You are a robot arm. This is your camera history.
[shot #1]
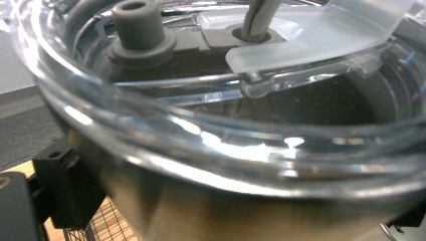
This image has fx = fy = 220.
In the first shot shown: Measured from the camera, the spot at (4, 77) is 129 cm away.
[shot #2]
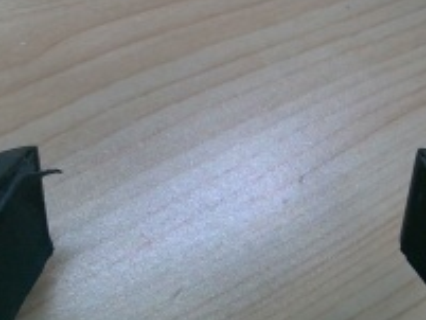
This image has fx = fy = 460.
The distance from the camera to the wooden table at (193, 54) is 15 cm.
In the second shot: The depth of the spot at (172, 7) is 16 cm.
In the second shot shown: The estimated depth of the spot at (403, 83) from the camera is 17 cm.
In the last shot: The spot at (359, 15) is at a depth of 18 cm.
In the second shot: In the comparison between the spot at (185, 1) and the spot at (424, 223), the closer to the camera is the spot at (424, 223).
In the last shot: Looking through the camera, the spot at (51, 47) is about 14 cm away.
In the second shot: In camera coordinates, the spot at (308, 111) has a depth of 15 cm.
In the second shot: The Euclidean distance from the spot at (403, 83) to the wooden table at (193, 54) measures 8 cm.
